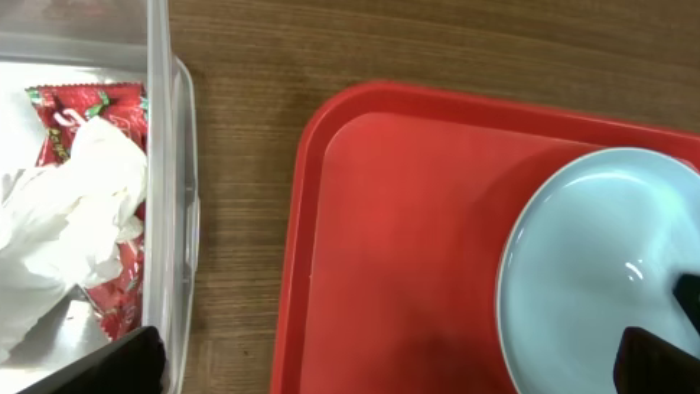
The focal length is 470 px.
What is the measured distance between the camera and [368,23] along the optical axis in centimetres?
27.4

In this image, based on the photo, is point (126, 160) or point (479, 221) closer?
point (126, 160)

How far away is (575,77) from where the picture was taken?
29.2 centimetres

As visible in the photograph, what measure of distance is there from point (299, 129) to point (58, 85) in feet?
0.373

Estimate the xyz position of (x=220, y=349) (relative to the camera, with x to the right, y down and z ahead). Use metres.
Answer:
(-0.066, 0.078, 0.248)

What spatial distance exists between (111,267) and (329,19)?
0.563 feet

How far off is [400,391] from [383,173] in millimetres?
121

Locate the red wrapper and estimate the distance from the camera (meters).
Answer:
(78, 113), 0.227 meters

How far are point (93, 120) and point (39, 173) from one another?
0.106 ft

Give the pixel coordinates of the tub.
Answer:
(171,185)

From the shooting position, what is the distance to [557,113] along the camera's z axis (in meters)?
0.272

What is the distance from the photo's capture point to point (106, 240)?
21.0cm

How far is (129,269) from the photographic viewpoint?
222 mm

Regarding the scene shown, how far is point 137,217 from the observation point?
0.224 m

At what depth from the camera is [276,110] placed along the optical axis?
0.861 feet

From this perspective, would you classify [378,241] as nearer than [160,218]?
No

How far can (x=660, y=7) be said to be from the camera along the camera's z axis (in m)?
0.308

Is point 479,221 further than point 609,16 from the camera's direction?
No

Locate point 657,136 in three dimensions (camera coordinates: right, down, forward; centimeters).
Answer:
(20.0, -3.9, 28.5)
